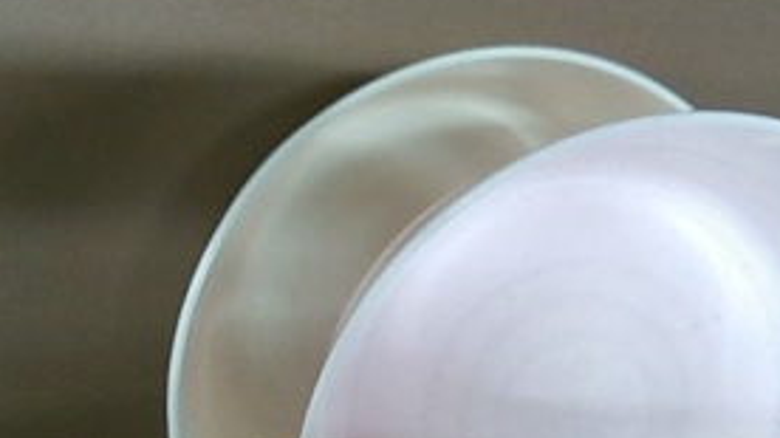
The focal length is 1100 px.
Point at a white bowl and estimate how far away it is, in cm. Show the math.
Position in the image: (303, 252)
Edges: (168, 423), (560, 52)
Span in the image = √((560 - 168)² + (423 - 52)²) = 540 px
Physical span ≈ 11.0 cm
Distance = focal length · physical span / span in the image = 1100 · 11.0 / 540 = 22.4 cm
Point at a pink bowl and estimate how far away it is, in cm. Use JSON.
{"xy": [685, 402], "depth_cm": 19.7}
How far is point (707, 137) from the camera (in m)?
0.16
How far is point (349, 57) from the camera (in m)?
0.23
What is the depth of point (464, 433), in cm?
19.3
